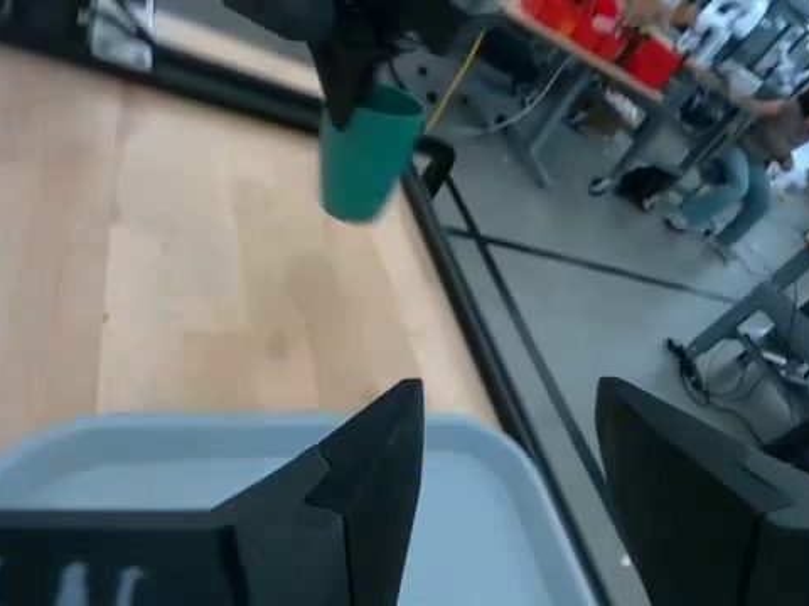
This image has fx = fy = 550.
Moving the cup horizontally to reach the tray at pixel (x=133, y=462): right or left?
Left.
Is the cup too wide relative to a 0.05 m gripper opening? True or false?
True.
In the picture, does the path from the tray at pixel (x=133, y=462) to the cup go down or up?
Up.
